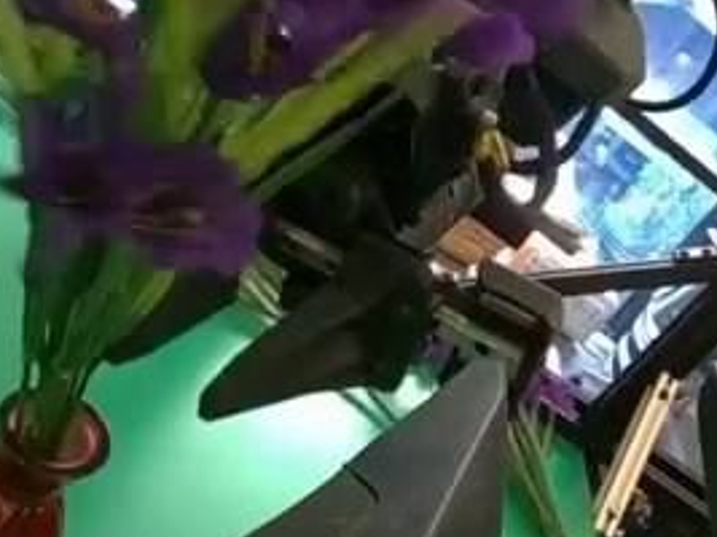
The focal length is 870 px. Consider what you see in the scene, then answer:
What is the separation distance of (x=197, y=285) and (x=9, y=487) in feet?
0.330

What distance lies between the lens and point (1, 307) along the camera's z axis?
488 mm

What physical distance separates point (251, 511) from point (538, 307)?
0.781 ft

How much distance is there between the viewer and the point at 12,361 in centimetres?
46.3

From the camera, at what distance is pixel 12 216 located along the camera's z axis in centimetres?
55.2

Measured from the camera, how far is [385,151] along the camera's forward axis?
0.311 m

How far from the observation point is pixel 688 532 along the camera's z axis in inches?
32.88

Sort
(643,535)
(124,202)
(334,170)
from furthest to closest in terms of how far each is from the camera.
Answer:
(643,535), (334,170), (124,202)

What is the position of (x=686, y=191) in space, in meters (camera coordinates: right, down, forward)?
(1.364, -0.318, 3.448)

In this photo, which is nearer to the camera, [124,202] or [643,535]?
[124,202]

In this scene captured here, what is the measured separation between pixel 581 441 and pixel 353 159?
58.4 centimetres

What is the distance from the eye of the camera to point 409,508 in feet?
0.224

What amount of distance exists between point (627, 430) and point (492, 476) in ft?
2.443

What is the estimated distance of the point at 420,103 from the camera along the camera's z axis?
0.305m

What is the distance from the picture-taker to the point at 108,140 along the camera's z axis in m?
0.173

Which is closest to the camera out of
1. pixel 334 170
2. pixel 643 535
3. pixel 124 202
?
pixel 124 202

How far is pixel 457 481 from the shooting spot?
3.05 inches

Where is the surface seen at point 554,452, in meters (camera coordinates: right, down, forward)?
(0.177, 0.166, 0.767)

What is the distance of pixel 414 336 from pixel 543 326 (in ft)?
0.176

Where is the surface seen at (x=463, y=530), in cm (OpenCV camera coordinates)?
(1.0, 2.5, 8.3)

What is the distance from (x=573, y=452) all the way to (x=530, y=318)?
0.517 m

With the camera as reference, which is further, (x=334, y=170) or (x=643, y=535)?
(x=643, y=535)
